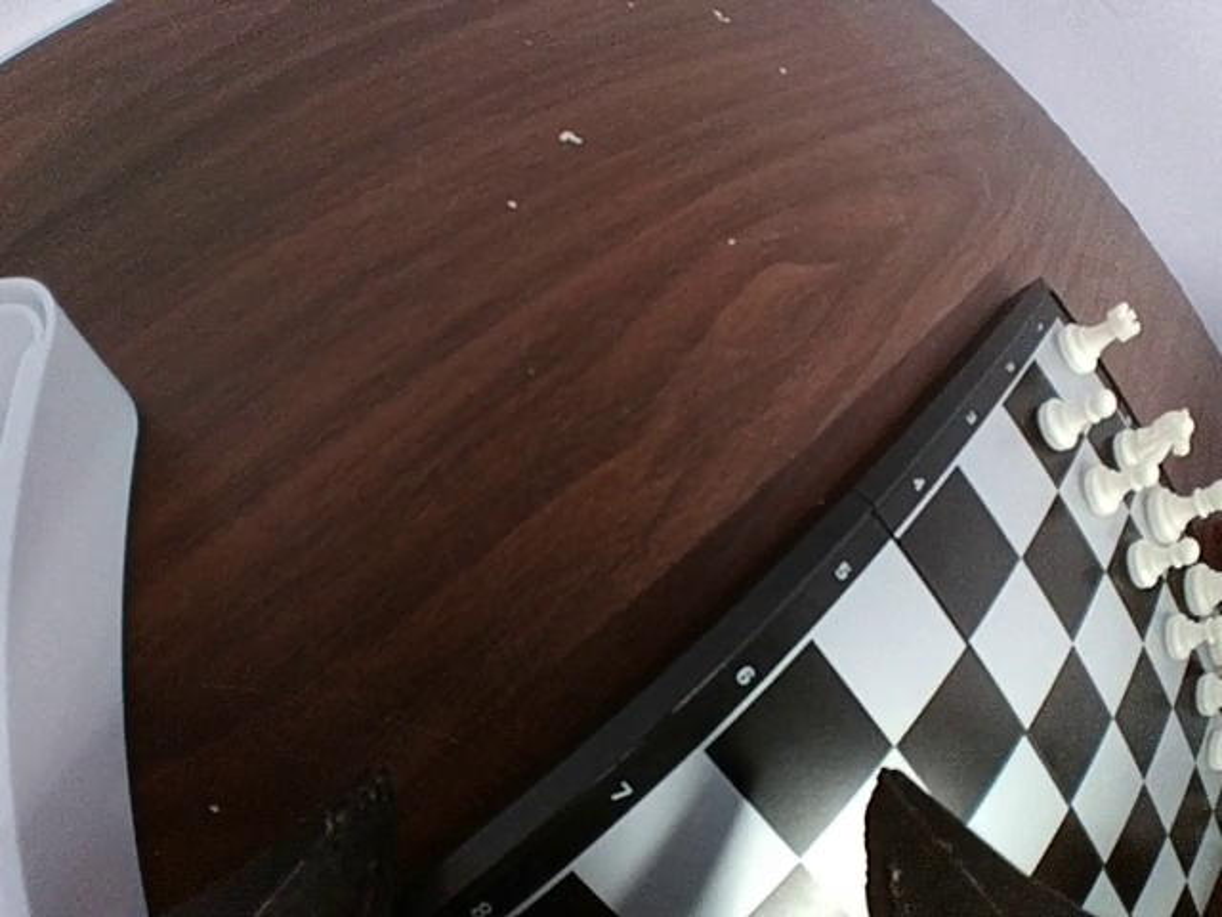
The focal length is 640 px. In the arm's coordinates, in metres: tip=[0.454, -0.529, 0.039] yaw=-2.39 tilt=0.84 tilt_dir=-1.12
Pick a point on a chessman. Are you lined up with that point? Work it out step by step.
Chessman: pixel (1138, 449)
Going straight down, the gripper lands at: (623, 805)
Error right in the picture: about 0.174 m
Error up in the picture: about 0.087 m
Picture right, in the arm's axes = (cos(yaw), sin(yaw)) = (cos(-2.39), sin(-2.39)) = (-0.731, -0.683)
Picture up, in the arm's axes = (-sin(yaw), cos(yaw)) = (0.683, -0.731)
Move = error right * picture right + error up * picture up = 0.174 * (-0.731, -0.683) + 0.087 * (0.683, -0.731) = (-0.068, -0.182) m
New position = tip + move = (0.454, -0.529) + (-0.068, -0.182) = (0.386, -0.711) m
Distance to move = sqrt((-0.068)^2 + (-0.182)^2) = 0.194 m
Lined up (within 0.02 m)? 0.194 >= 0.02, so no
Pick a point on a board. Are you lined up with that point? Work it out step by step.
Board: pixel (957, 635)
Going straight down, the gripper lands at: (623, 805)
Error right in the picture: about 0.079 m
Error up in the picture: about 0.030 m
Picture right, in the arm's axes = (cos(yaw), sin(yaw)) = (cos(-2.39), sin(-2.39)) = (-0.731, -0.683)
Picture up, in the arm's axes = (-sin(yaw), cos(yaw)) = (0.683, -0.731)
Move = error right * picture right + error up * picture up = 0.079 * (-0.731, -0.683) + 0.030 * (0.683, -0.731) = (-0.037, -0.076) m
New position = tip + move = (0.454, -0.529) + (-0.037, -0.076) = (0.417, -0.605) m
Distance to move = sqrt((-0.037)^2 + (-0.076)^2) = 0.085 m
Lined up (within 0.02 m)? 0.085 >= 0.02, so no
